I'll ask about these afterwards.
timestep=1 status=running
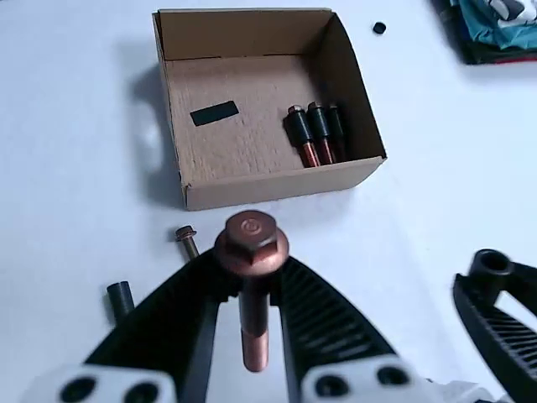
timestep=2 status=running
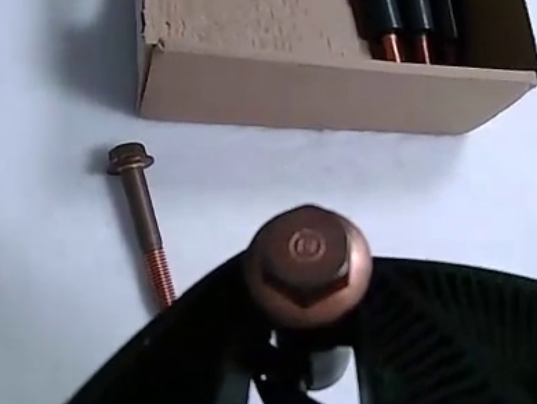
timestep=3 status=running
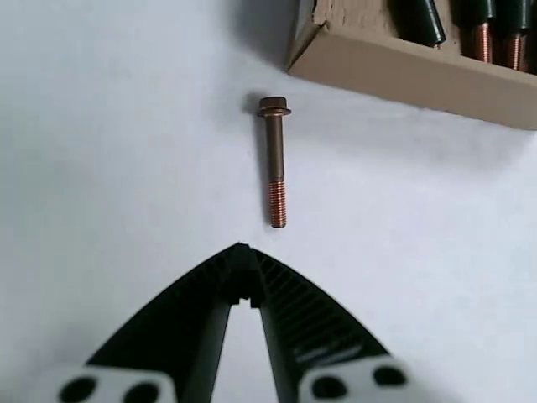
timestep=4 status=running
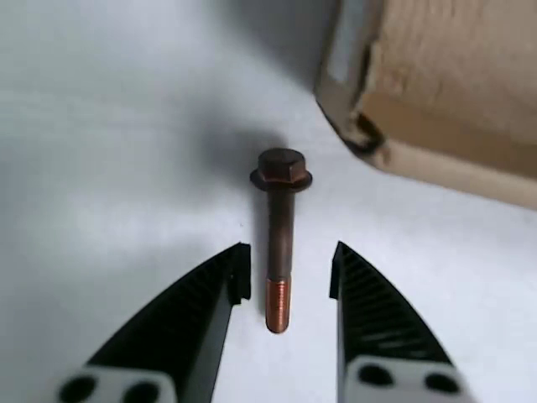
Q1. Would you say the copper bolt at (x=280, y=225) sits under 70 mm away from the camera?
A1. Nope

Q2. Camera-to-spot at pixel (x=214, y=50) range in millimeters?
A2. 134

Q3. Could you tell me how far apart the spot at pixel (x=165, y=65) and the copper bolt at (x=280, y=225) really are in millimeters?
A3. 71

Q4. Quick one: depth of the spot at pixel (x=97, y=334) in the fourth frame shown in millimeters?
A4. 171

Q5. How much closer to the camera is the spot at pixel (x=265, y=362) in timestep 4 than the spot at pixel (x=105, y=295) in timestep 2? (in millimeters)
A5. 97

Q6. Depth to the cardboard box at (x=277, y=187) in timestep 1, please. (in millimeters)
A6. 360

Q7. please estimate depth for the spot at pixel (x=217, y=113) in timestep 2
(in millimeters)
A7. 303

